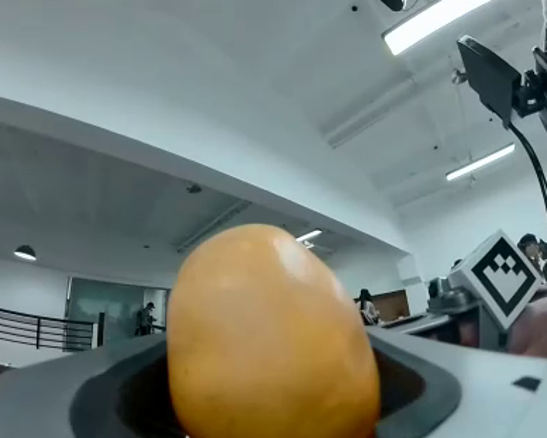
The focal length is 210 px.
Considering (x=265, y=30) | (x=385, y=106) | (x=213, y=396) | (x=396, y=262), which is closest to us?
(x=213, y=396)

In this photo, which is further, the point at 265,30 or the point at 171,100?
the point at 265,30

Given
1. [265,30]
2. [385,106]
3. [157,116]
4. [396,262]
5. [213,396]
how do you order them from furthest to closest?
[396,262]
[385,106]
[265,30]
[157,116]
[213,396]

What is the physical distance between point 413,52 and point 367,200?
83.55 inches

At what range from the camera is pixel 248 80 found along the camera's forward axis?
207.4 cm

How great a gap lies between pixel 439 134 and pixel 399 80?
1219mm

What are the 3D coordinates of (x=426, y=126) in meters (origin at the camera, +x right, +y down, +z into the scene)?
(2.289, -1.404, 2.661)

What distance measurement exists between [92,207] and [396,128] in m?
5.948

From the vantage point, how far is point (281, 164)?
6.219ft

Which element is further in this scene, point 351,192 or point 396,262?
point 396,262

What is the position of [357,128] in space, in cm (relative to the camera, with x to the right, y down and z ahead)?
(112.1, -121.1, 262.8)

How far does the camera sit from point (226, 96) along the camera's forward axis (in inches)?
68.09

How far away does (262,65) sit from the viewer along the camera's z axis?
207.7 cm

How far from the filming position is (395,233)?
3.720m

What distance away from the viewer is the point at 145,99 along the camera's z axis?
114.5cm

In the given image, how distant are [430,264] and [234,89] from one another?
14.885 feet

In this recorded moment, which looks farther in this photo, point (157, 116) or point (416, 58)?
point (416, 58)

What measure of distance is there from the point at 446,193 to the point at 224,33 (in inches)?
185.86

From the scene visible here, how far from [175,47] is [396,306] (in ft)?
18.336

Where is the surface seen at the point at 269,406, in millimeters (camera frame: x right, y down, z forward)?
(-1, 66, 60)

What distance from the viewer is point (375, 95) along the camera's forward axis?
96.02 inches

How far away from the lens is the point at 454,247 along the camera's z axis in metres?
3.404

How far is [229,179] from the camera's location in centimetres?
142.5
